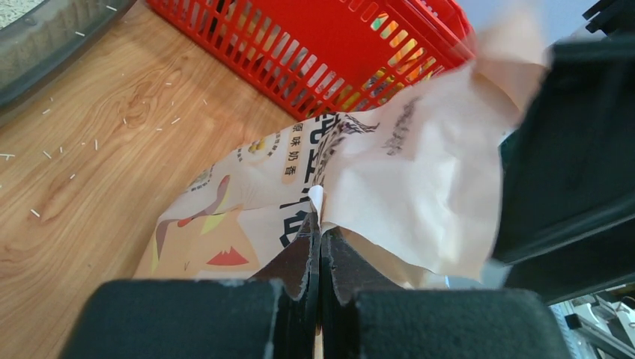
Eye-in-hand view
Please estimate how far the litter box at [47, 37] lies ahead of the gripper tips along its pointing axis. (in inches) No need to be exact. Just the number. 7
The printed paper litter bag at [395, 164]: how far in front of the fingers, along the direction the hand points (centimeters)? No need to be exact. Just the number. 1
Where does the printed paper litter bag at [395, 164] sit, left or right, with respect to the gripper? right
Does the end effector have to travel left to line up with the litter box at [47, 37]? Yes
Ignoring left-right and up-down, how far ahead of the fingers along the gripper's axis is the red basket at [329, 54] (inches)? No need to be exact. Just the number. 12
